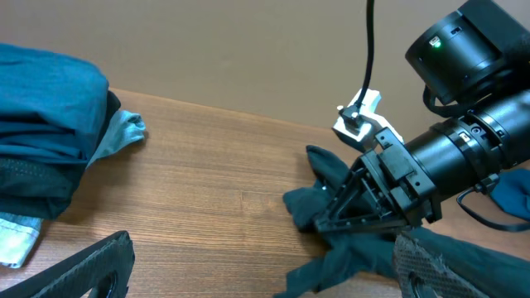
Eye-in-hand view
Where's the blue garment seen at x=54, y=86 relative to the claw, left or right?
left
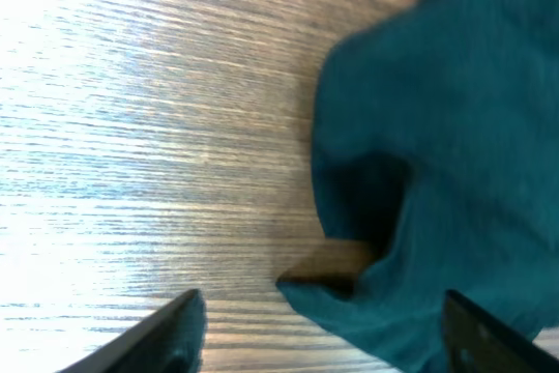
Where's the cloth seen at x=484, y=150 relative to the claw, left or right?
right
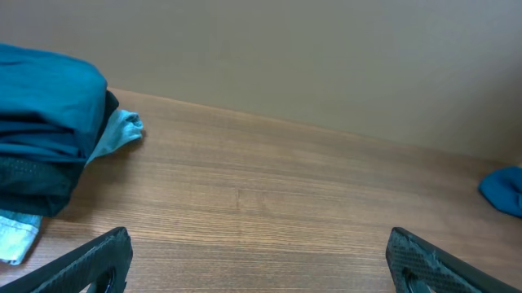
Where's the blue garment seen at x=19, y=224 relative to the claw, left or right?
left
